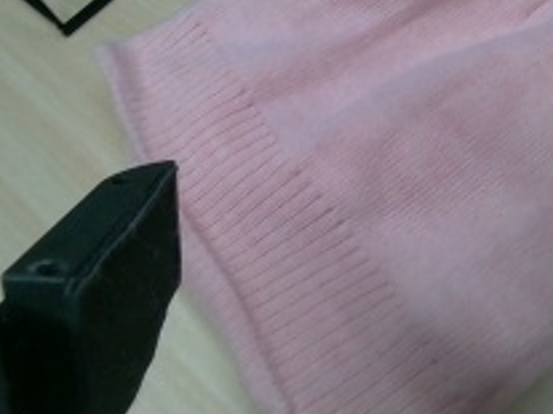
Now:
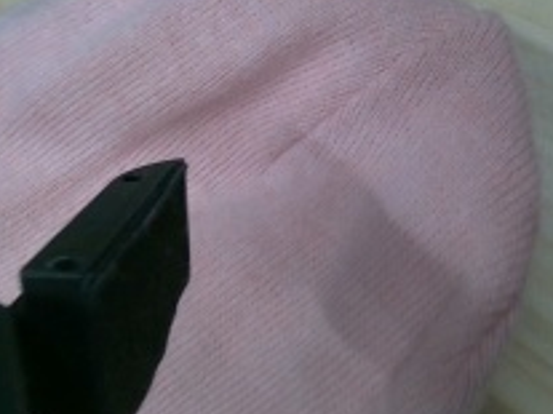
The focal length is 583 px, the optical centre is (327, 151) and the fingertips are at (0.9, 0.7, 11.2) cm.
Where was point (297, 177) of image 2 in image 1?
[550, 21]
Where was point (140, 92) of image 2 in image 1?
out of view
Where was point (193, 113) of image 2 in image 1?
out of view
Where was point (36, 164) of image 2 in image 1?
[351, 22]
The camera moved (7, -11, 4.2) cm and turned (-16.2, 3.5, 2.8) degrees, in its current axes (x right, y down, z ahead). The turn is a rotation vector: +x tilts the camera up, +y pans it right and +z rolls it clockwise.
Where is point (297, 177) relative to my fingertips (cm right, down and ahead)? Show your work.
Same point in image 1: (550, 21)
Lens distortion: small
Corrected for the turn = (550, 21) rotated by (16.2, -3.5, -2.8) degrees = (521, -175)
Parallax in y = -175 - 177 = -352 px
Pixels from centre = -175 - 151 = -326 px
Depth = (focal length × move down - pixels from centre × move ahead) / parallax = (583 × (-11) - (-326) × 4.2) / (-352) = (-6413 - (-1369.2)) / (-352) = -5043.8 / (-352) = 14.3 cm
Right of the camera = (x - centre x) × depth / focal length = (297 - 327) × 14.3 / 583 = -0.7 cm
Down from the camera = (y - centre y) × depth / focal length = (177 - 151) × 14.3 / 583 = 0.6 cm
From the fingertips = (right, down, depth) - fingertips = (-0.7, 0.6, 14.3) - (0.9, 0.7, 11.2) = (-1.6, -0.1, 3.1) cm
Between the fingers? no
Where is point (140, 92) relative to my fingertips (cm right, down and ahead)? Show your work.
Same point in image 1: out of view, so can't triangulate
Estimated depth ≈ 14.1 cm
Right of the camera = (x - centre x) × depth / focal length = (140 - 327) × 14.1 / 583 = -4.5 cm
Down from the camera = (y - centre y) × depth / focal length = (92 - 151) × 14.1 / 583 = -1.4 cm
From the fingertips = (right, down, depth) - fingertips = (-4.5, -1.4, 14.1) - (0.9, 0.7, 11.2) = (-5.4, -2.1, 2.9) cm
Between the fingers? no
